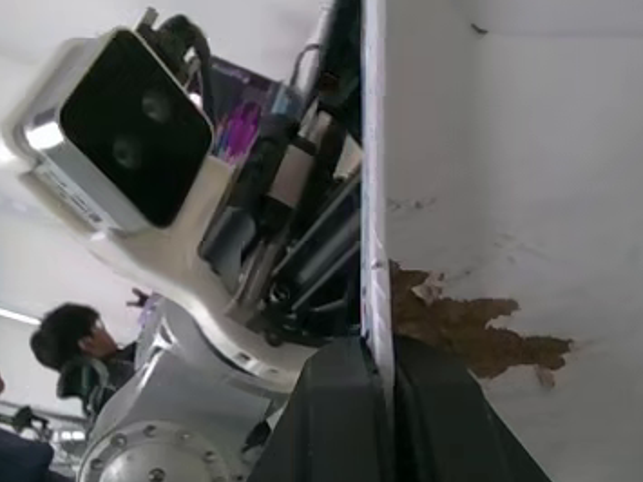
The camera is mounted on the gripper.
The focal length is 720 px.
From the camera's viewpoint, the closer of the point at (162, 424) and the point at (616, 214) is the point at (616, 214).
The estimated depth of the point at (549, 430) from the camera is 11.6 centimetres.
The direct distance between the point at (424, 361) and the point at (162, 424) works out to 18.2 centimetres.
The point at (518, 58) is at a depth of 12.8 centimetres.
